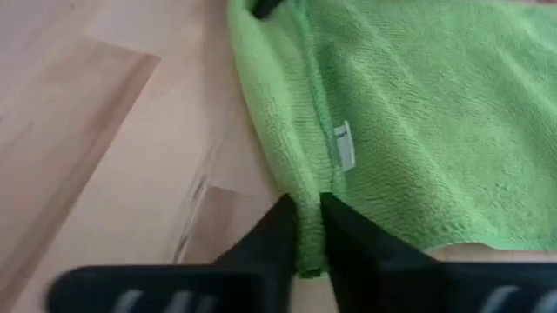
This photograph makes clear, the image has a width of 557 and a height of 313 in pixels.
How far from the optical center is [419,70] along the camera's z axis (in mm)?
137

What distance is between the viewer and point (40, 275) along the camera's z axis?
0.279 ft

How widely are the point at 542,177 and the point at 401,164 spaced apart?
6.7 cm

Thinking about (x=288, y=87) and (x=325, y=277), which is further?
(x=288, y=87)

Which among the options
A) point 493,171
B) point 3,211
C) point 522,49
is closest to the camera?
point 3,211

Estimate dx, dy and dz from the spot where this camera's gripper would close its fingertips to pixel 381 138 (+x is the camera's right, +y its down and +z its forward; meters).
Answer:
(0.029, -0.026, 0.004)

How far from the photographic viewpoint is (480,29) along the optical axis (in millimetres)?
152

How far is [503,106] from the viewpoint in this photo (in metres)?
0.133

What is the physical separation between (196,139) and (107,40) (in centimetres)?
6.7

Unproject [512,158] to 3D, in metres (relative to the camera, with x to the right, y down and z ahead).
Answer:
(0.100, 0.000, 0.121)

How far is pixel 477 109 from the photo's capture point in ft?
0.431

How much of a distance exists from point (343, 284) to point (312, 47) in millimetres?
103

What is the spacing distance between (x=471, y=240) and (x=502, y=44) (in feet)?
0.383

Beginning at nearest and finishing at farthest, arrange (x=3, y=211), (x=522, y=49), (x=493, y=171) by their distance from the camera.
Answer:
(x=3, y=211) < (x=493, y=171) < (x=522, y=49)

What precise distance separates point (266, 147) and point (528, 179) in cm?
11.1

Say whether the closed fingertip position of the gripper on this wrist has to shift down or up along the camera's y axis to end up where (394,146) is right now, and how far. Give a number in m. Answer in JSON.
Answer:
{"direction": "up", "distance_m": 0.023}

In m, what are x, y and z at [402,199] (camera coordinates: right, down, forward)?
(0.044, 0.015, 0.102)

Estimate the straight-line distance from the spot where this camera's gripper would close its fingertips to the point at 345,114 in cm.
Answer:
4.2

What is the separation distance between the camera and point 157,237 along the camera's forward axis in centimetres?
9.1

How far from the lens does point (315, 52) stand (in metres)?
0.133

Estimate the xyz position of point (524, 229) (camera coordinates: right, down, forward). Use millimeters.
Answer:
(93, 28, 108)

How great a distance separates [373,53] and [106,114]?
120 mm

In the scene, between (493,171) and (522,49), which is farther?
(522,49)

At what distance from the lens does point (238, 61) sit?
11.8cm

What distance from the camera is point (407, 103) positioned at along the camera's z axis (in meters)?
0.127

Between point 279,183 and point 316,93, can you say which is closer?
point 279,183

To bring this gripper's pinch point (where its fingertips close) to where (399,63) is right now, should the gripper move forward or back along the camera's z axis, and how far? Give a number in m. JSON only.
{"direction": "forward", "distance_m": 0.027}
